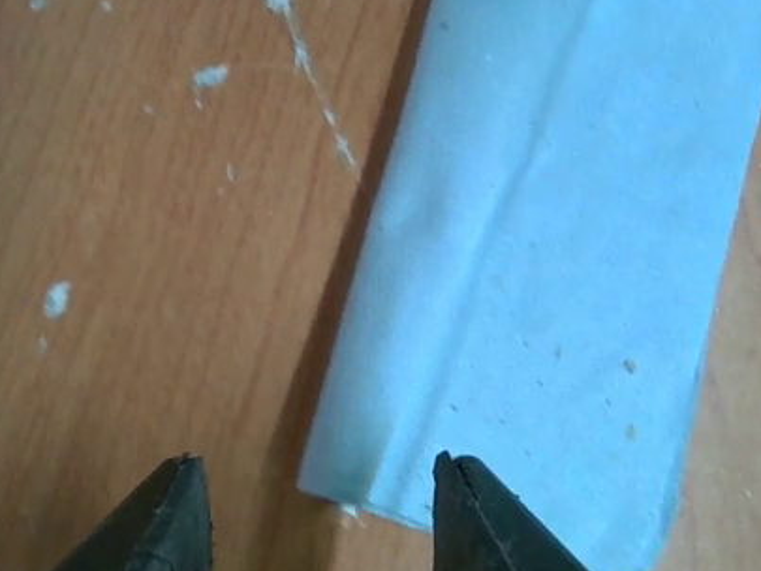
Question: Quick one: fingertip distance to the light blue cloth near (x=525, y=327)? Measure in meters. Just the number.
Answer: 0.053

